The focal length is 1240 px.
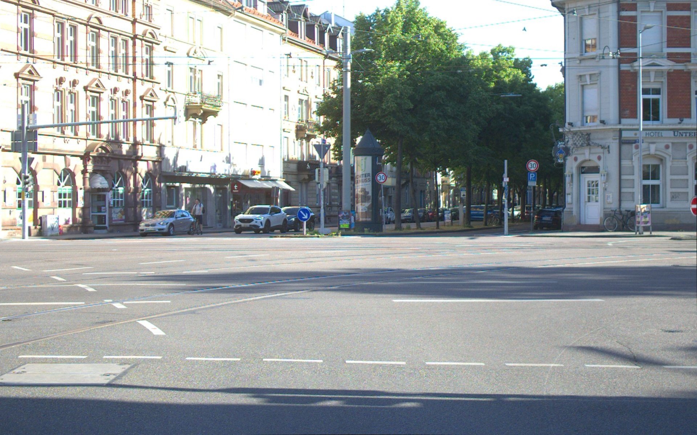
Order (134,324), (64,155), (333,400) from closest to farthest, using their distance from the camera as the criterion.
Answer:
(333,400), (134,324), (64,155)

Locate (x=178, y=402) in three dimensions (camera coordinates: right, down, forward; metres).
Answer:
(-1.18, 1.33, 8.75)

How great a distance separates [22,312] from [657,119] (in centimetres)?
5268

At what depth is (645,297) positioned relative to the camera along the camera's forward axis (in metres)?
17.7

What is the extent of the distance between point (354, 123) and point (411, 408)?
175 feet

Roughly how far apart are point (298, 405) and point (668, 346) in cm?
510

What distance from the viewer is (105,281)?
20408mm

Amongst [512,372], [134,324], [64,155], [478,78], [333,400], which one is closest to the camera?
[333,400]

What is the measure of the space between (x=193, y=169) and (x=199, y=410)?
71314mm

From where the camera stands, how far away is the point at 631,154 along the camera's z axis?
5744 cm

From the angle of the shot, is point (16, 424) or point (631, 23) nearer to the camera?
point (16, 424)

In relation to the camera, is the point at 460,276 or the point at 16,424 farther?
the point at 460,276

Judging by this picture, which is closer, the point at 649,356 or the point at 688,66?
the point at 649,356

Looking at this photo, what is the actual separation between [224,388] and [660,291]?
36.2 feet

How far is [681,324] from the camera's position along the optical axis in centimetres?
1438

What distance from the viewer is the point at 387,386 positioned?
31.7 ft

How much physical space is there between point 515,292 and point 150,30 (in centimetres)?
5800

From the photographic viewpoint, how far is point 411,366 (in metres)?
10.7

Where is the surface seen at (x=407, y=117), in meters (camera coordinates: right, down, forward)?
(3.40, -5.23, 68.46)

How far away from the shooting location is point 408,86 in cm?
6611

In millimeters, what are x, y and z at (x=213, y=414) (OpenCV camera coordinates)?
(-896, 1350, 8388)

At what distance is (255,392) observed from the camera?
9.28 meters

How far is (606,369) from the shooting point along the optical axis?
10823 mm
